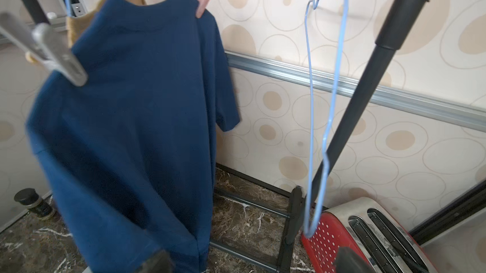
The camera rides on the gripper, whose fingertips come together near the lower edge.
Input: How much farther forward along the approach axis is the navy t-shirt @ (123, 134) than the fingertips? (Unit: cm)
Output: about 15.1 cm
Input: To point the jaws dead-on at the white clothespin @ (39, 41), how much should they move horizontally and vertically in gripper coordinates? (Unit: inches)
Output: left 5.7 in; up 3.6 in
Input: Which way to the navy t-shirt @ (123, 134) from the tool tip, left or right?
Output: left
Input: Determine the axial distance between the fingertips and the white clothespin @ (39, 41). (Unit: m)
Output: about 0.082 m
